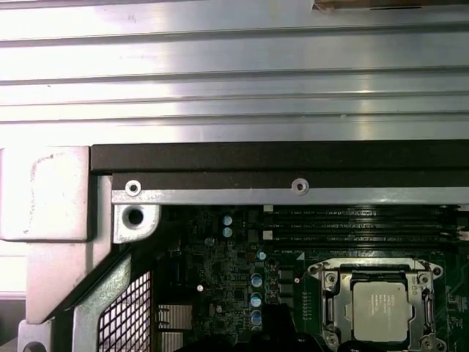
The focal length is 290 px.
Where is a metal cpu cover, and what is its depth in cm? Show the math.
Location: (377, 298)
Opposite edges: (322, 305), (433, 305)
Size in pixels = 433 - 322 = 111 px
Real size ≈ 8.1 cm
Depth = focal length * real size / size in pixels = 290 * 8.1 / 111 = 21.2 cm
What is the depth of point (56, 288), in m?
0.090
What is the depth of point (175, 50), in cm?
27.0
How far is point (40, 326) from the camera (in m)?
0.102
